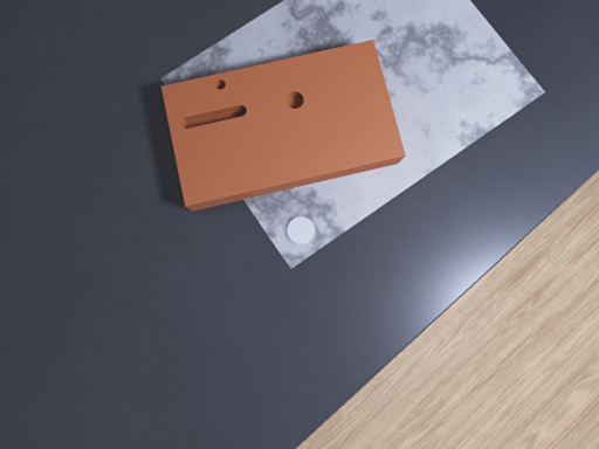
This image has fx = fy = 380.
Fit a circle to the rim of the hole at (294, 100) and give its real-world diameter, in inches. 0.6 inches.
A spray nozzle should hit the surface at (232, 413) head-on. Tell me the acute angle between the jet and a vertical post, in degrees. 0 degrees.
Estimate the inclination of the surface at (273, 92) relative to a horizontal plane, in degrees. 0 degrees.
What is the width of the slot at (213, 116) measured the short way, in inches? 0.4 inches.
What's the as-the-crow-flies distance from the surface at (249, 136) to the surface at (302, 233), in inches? 3.6 inches.
